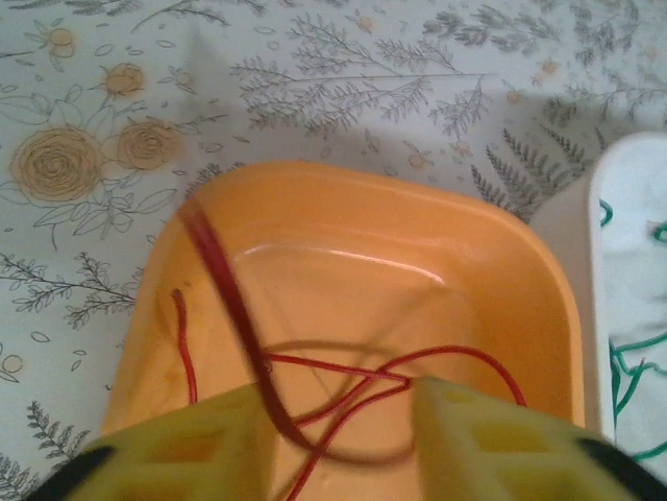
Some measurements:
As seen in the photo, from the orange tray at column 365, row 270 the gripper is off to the left.
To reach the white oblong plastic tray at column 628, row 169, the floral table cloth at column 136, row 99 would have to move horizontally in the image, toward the right.
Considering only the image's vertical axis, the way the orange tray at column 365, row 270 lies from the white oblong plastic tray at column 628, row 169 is down.
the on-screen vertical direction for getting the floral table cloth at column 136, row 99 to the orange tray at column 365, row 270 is down
